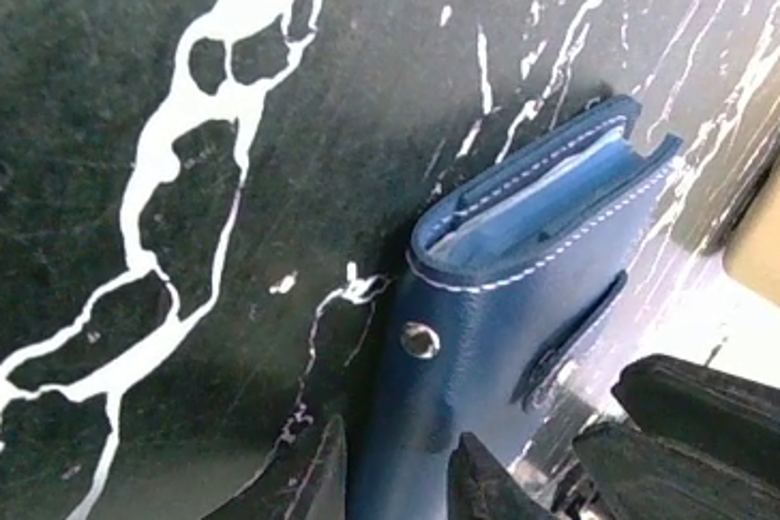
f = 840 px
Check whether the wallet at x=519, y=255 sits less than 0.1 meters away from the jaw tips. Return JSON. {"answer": true}
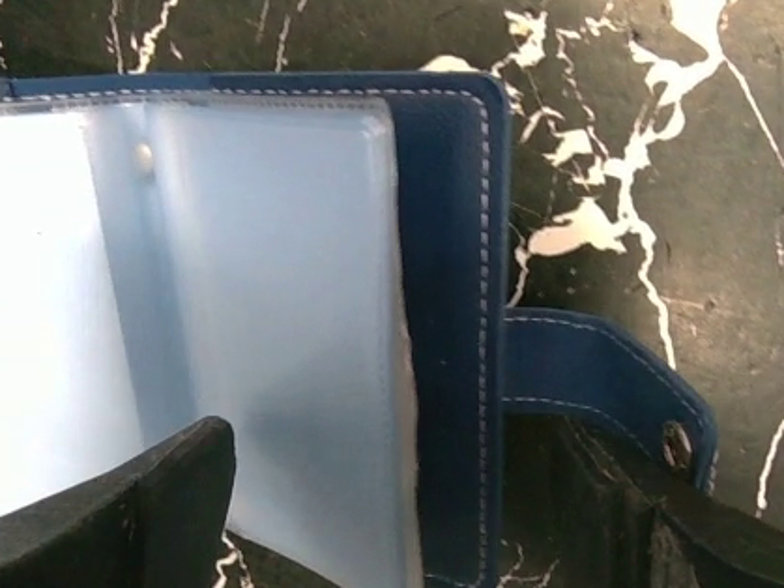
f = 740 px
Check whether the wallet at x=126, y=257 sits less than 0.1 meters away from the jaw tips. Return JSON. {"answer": true}
